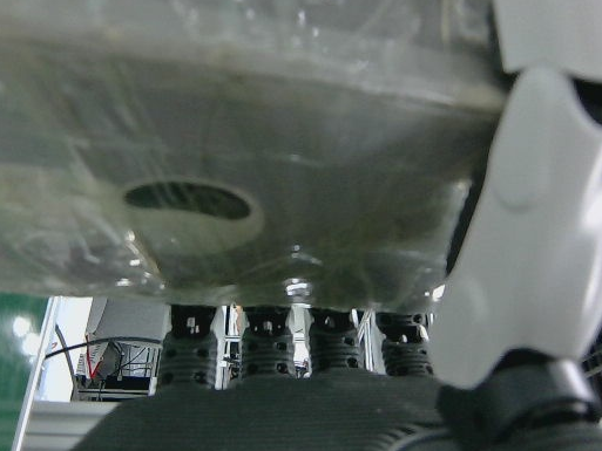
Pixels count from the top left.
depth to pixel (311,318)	17.9 cm
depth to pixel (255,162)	9.9 cm
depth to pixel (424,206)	11.2 cm
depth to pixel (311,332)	18.0 cm
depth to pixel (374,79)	8.4 cm
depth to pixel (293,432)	10.4 cm
